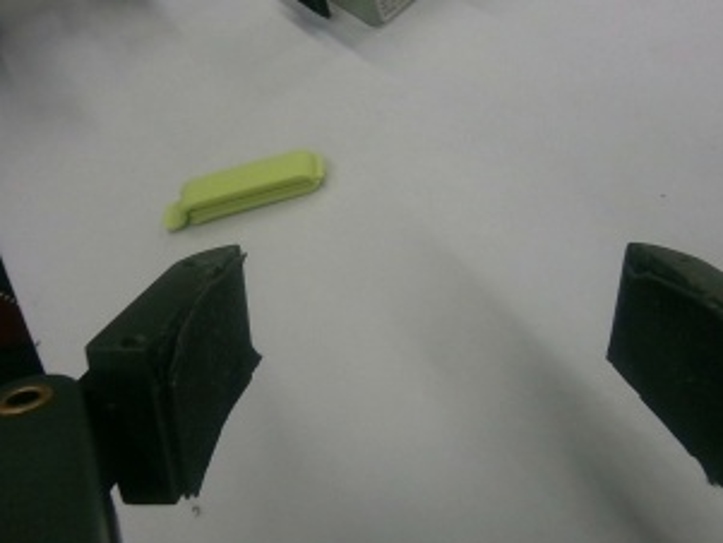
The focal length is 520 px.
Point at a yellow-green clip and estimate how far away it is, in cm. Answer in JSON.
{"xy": [275, 178], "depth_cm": 18.4}
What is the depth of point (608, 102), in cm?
17.4
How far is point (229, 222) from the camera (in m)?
0.196
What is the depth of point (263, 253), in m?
0.184
